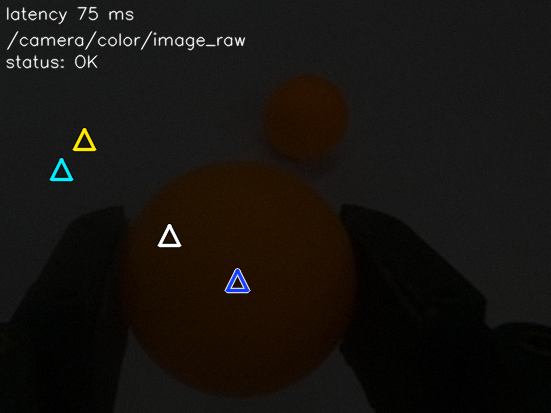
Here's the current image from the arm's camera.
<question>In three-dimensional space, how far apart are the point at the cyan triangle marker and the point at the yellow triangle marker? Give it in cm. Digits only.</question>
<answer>2.1</answer>
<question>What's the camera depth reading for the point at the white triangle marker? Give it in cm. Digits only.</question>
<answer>7.1</answer>
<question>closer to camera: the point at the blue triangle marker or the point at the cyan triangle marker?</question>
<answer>point at the blue triangle marker</answer>
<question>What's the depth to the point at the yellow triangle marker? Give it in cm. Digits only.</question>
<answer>24.4</answer>
